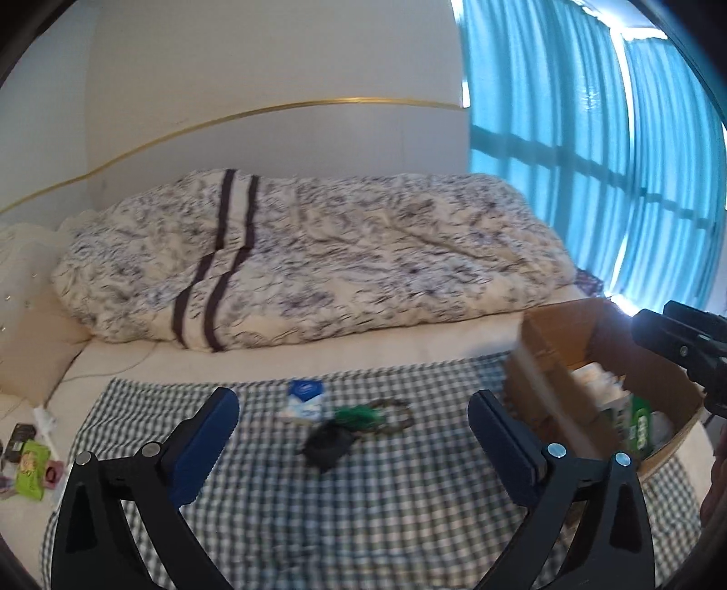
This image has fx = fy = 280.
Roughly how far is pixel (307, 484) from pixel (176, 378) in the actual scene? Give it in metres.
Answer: 0.362
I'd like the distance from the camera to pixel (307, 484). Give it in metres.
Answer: 0.303
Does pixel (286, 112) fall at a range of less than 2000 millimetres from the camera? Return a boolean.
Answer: True
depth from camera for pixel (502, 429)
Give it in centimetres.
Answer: 7.9
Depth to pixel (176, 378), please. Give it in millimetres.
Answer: 480
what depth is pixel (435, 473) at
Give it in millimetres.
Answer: 304
